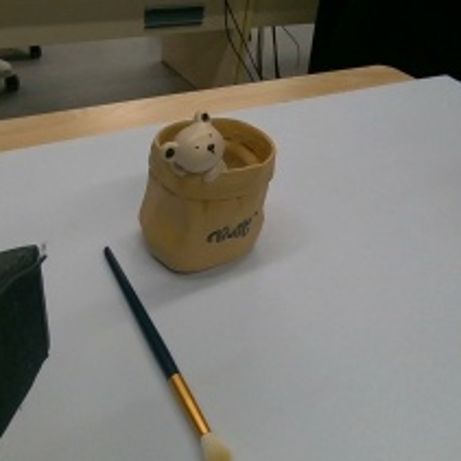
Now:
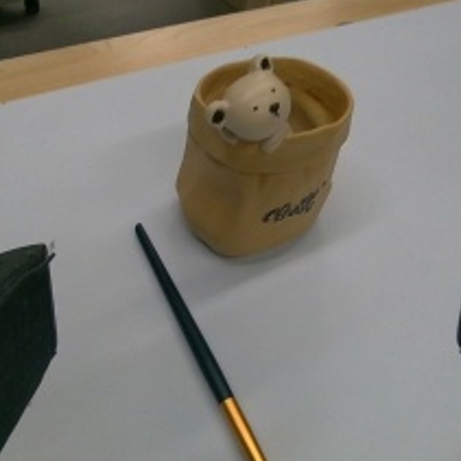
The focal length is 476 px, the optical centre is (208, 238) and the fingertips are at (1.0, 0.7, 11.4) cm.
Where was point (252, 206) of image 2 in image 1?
[197, 227]
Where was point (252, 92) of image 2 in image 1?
[195, 136]
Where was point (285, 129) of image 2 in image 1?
[221, 165]
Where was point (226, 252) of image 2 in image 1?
[178, 268]
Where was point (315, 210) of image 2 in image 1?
[251, 238]
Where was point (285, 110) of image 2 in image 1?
[219, 149]
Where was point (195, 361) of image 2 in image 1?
[151, 351]
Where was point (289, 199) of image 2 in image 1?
[227, 223]
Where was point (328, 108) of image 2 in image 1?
[258, 155]
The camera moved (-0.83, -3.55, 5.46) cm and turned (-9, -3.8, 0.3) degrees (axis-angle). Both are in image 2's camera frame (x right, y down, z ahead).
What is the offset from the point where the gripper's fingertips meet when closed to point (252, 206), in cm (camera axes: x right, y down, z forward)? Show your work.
Match in image 1: (197, 227)
Lens distortion: small
Without the rotation = (197, 227) rotated by (9, 3.8, -0.3) degrees = (228, 151)
Parallax in y = 151 - 206 = -55 px
Pixels from centre = 151 - 238 = -87 px
Depth = (focal length * move down - pixels from centre * move ahead) / parallax = (476 * (-3.55) - (-87) * 5.46) / (-55) = (-1689.8 - (-475.02)) / (-55) = -1214.78 / (-55) = 22.1 cm
Right of the camera = (x - centre x) * depth / focal length = (252 - 208) * 22.1 / 476 = 2.0 cm
Down from the camera = (y - centre y) * depth / focal length = (206 - 238) * 22.1 / 476 = -1.5 cm
From the fingertips = (right, down, depth) - fingertips = (2.0, -1.5, 22.1) - (1.0, 0.7, 11.4) = (1.0, -2.2, 10.7) cm
Is that point where the fingertips would close? no
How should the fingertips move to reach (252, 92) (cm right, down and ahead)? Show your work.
Match in image 1: (195, 136)
Lens distortion: small
Without the rotation = (195, 136) rotated by (9, 3.8, -0.3) degrees = (226, 54)
Parallax in y = 54 - 92 = -38 px
Pixels from centre = 54 - 238 = -184 px
Depth = (focal length * move down - pixels from centre * move ahead) / parallax = (476 * (-3.55) - (-184) * 5.46) / (-38) = (-1689.8 - (-1004.64)) / (-38) = -685.16 / (-38) = 18.0 cm
Right of the camera = (x - centre x) * depth / focal length = (252 - 208) * 18.0 / 476 = 1.7 cm
Down from the camera = (y - centre y) * depth / focal length = (92 - 238) * 18.0 / 476 = -5.5 cm
From the fingertips = (right, down, depth) - fingertips = (1.7, -5.5, 18.0) - (1.0, 0.7, 11.4) = (0.7, -6.2, 6.6) cm
Is that point where the fingertips would close? no
